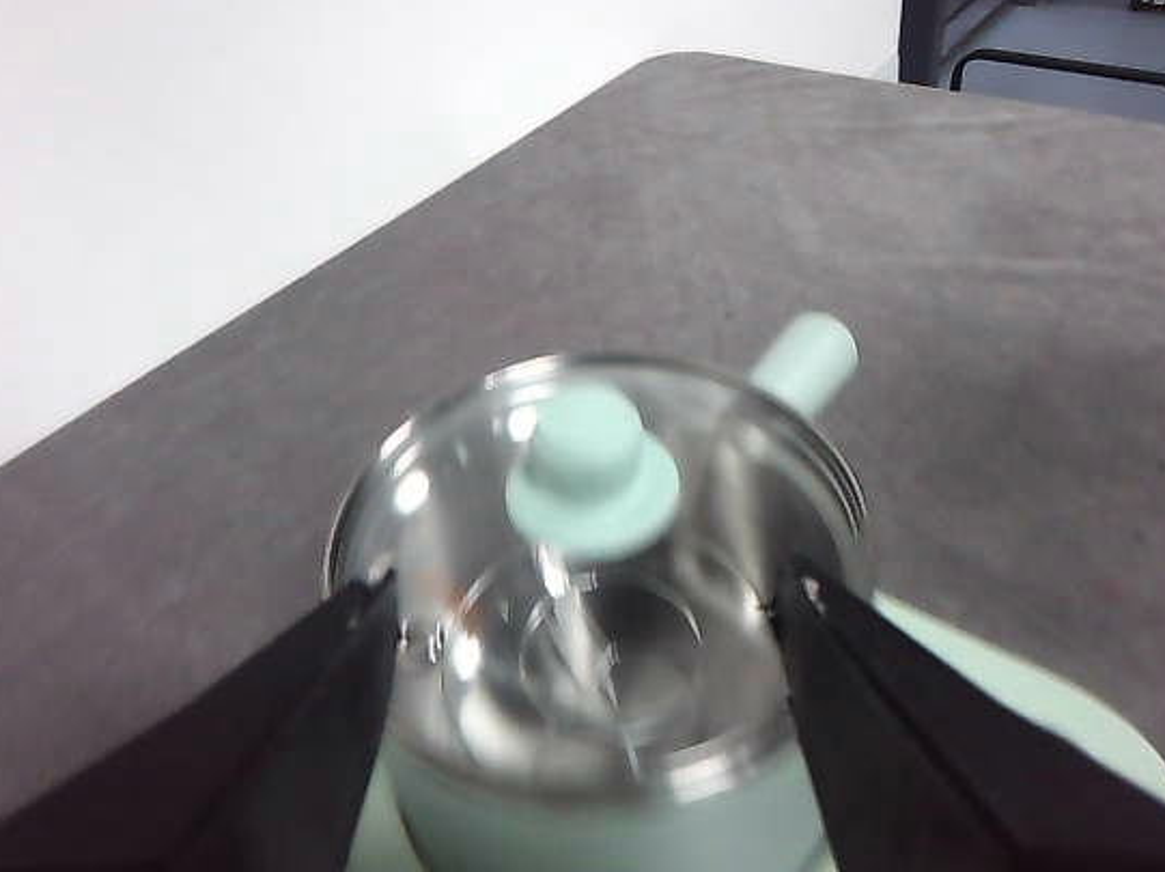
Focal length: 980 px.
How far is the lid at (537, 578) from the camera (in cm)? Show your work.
Actual span: about 15.3 cm
Opposite edges: (328, 578), (864, 578)
Span in the image = 864 - 328 = 536 px
Distance = focal length * actual span / span in the image = 980 * 15.3 / 536 = 28.0 cm
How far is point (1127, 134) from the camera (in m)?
0.747
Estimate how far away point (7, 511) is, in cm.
53.5
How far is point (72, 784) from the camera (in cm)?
7.7
